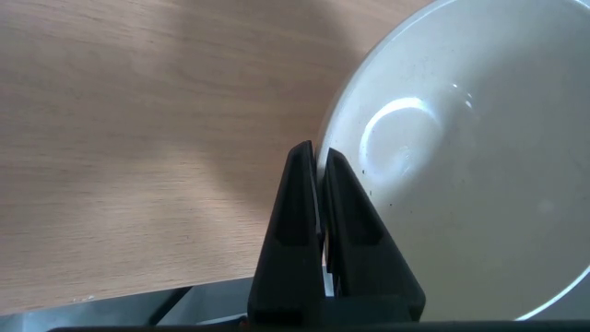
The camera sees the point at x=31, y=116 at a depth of 11 centimeters.
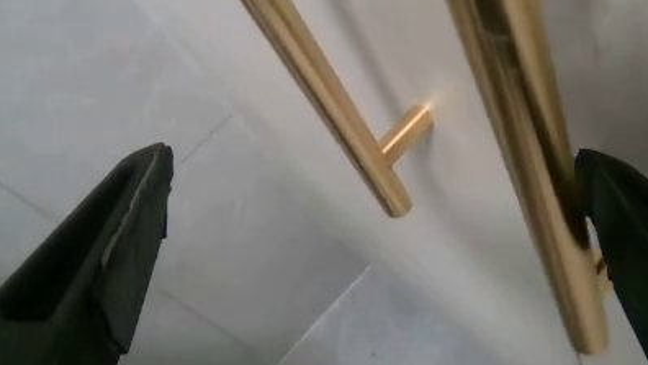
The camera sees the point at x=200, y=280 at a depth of 66 centimeters.
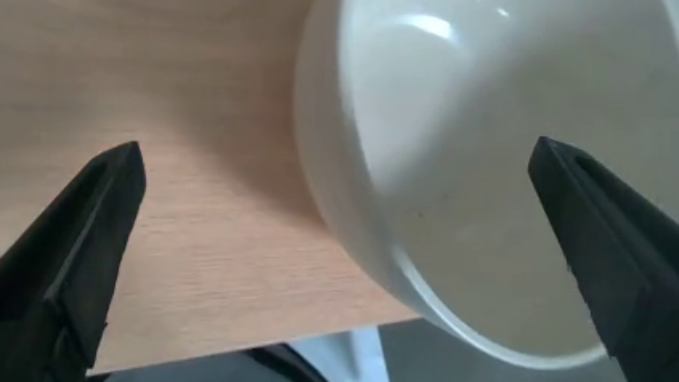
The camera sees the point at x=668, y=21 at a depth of 17 centimeters.
